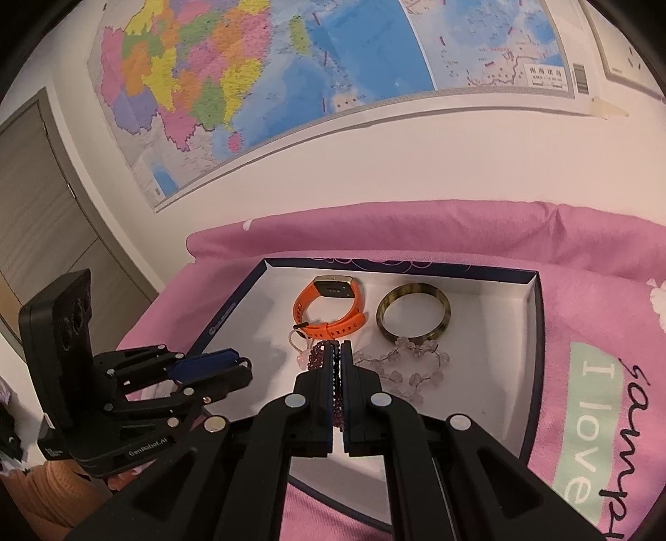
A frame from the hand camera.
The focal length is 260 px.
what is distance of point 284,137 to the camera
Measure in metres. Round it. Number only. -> 0.27
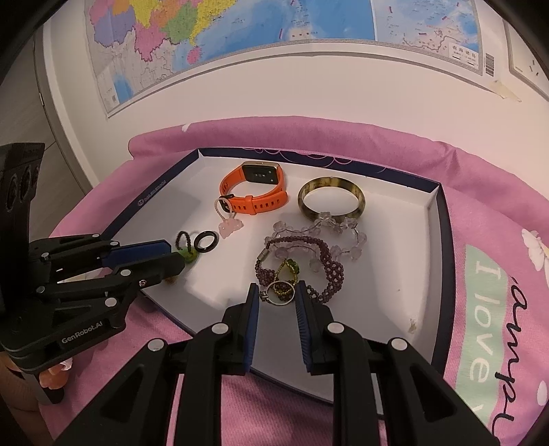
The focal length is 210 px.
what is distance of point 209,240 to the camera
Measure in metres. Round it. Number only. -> 0.18
